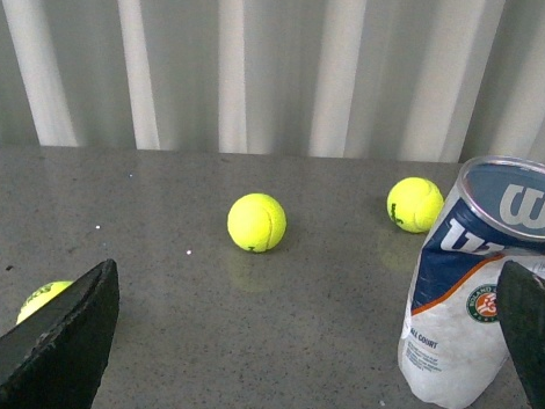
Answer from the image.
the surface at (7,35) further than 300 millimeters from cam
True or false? true
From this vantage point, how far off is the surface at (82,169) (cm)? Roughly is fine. 68 centimeters
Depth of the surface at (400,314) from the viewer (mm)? 479 millimeters
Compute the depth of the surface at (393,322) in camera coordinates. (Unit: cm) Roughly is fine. 47 centimeters
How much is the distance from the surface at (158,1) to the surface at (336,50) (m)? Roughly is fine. 0.26 meters
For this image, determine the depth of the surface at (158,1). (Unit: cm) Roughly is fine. 62 centimeters
